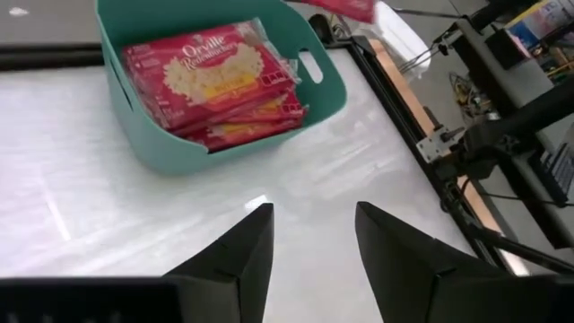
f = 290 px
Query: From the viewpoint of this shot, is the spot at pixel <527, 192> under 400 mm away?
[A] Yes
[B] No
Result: B
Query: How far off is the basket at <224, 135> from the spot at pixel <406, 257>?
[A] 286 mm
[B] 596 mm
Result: A
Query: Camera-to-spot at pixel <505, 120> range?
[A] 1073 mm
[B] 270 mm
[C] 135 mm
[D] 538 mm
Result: D
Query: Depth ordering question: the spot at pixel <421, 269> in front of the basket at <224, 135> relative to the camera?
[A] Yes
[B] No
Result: A
